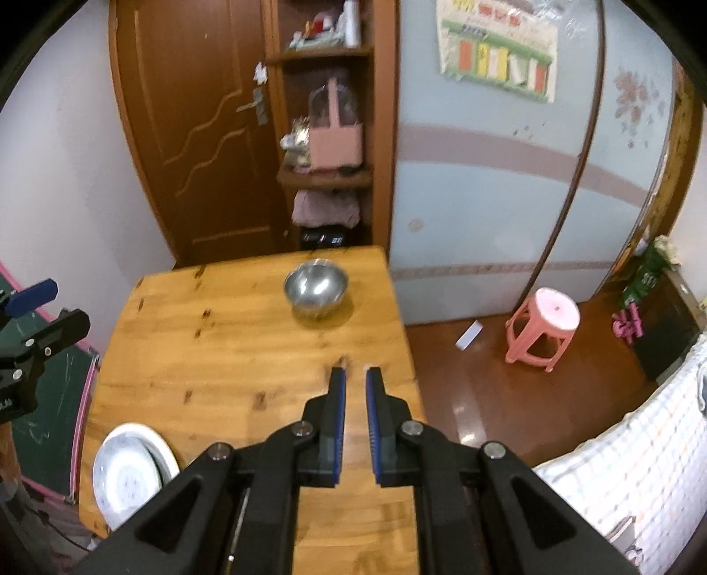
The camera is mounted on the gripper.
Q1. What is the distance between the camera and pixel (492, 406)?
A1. approximately 999 millimetres

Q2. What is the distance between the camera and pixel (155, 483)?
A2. approximately 253 millimetres

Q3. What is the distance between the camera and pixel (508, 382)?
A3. approximately 1063 millimetres

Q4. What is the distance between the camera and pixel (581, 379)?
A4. approximately 1010 millimetres

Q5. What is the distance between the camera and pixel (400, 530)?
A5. approximately 253 millimetres

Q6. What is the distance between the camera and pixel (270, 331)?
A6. approximately 463 millimetres

